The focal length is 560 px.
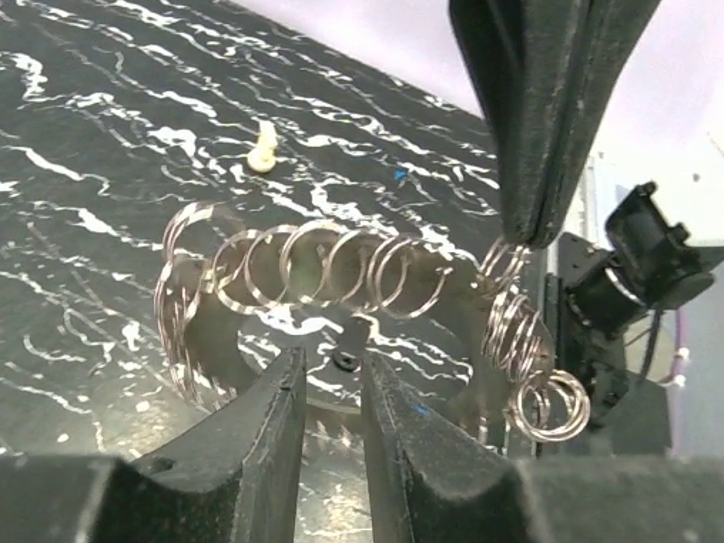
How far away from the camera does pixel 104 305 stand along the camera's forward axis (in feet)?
1.25

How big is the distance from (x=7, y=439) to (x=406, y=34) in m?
0.59

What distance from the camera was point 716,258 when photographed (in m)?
0.44

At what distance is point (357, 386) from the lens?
41.3 centimetres

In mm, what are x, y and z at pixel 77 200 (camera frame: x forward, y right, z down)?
(424, -221, -55)

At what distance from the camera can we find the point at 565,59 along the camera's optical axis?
0.389 feet

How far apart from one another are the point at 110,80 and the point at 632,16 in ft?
1.68

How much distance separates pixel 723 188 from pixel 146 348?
1.360 ft

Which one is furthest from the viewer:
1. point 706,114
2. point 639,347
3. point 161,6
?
point 706,114

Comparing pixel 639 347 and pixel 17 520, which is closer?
pixel 17 520

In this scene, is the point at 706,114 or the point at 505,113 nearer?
the point at 505,113

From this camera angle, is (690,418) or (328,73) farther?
(328,73)

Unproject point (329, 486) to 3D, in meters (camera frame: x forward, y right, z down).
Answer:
(0.360, -0.021, 0.141)

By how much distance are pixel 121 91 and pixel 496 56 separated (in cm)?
45.7

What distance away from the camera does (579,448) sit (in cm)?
45.6

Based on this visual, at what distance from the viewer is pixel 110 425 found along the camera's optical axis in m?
0.33

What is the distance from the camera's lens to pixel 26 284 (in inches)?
14.52

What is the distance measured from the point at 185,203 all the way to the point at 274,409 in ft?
1.27

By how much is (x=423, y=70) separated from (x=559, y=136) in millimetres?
618

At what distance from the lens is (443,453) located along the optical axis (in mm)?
80

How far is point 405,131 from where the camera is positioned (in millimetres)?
635

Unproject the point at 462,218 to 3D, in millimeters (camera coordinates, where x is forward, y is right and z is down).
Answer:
(577, 102, -53)

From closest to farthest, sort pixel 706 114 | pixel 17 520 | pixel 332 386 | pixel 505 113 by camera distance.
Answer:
1. pixel 17 520
2. pixel 505 113
3. pixel 332 386
4. pixel 706 114
